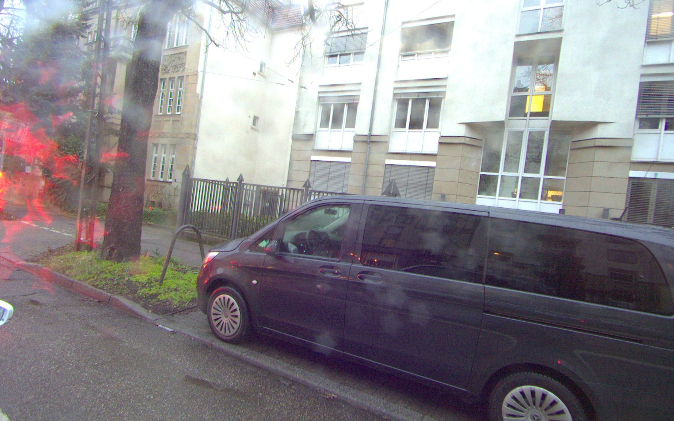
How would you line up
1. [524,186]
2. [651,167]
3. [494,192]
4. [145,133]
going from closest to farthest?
[145,133] < [651,167] < [494,192] < [524,186]

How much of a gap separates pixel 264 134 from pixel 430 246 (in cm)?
2415

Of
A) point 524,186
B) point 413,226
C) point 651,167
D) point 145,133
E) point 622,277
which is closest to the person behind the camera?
point 622,277

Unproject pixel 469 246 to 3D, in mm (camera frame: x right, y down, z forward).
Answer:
(1100, 216, 2899)

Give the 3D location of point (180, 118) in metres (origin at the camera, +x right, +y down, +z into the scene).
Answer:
(-9.48, -5.90, 20.85)

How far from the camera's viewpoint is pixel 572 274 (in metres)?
2.58

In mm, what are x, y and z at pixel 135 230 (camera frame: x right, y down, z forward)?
(-3824, 191, 6532)

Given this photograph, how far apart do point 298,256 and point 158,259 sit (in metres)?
4.84

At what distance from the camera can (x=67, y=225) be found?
11840mm

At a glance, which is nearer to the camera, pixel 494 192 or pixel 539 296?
pixel 539 296

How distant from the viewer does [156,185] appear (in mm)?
20022

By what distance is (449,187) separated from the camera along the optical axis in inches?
533

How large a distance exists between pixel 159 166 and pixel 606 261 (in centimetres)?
2358

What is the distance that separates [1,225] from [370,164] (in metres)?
12.7

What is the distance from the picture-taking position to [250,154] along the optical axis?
25055 mm

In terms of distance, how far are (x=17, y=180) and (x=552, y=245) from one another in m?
23.1

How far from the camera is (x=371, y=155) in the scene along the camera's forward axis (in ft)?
49.4

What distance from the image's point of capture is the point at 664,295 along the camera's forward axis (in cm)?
233

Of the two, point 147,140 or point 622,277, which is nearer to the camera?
point 622,277

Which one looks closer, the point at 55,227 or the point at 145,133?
the point at 145,133

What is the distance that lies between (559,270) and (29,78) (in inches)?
887

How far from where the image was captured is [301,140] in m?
16.8

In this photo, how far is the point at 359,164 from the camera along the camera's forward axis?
50.3 feet
